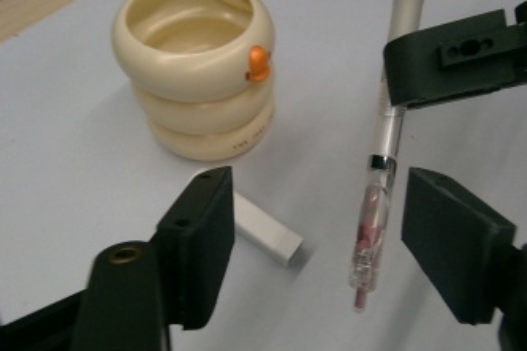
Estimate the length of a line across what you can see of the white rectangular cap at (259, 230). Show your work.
True size: about 2.0 cm
Edge pixels: (252, 241), (270, 216)
Size in pixels = sqrt((270 - 252)^2 + (241 - 216)^2) = 31 px
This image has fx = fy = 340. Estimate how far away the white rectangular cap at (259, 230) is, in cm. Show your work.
Distance = focal length * true size / size in pixels = 340 * 2.0 / 31 = 21.9 cm
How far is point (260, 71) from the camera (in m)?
0.210
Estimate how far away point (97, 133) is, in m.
0.283
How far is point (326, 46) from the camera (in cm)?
35.5
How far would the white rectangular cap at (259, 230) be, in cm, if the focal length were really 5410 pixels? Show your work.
Distance = focal length * true size / size in pixels = 5410 * 2.0 / 31 = 349.0 cm
